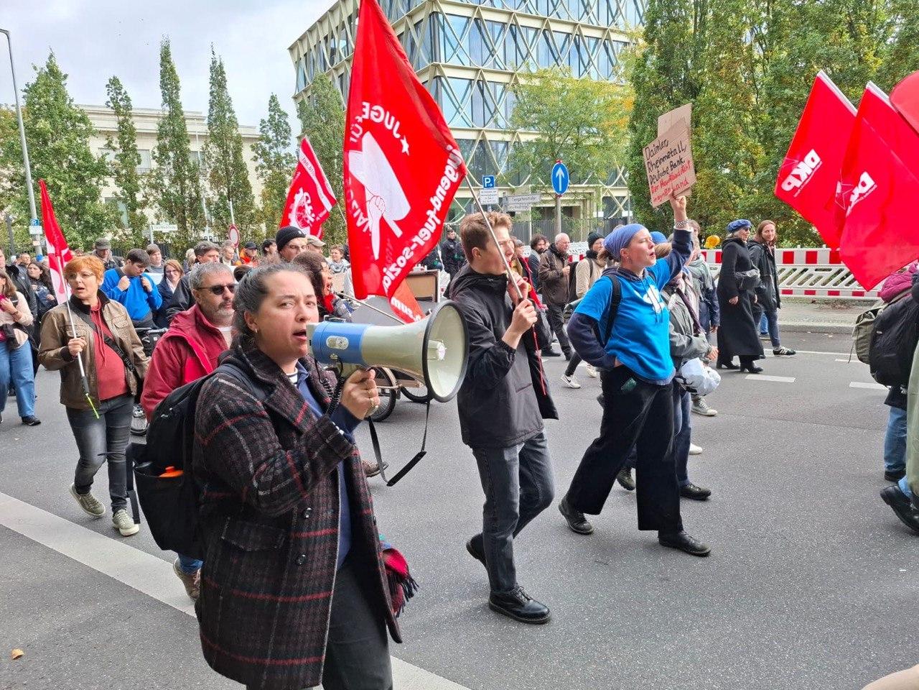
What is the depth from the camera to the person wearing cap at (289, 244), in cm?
516.4
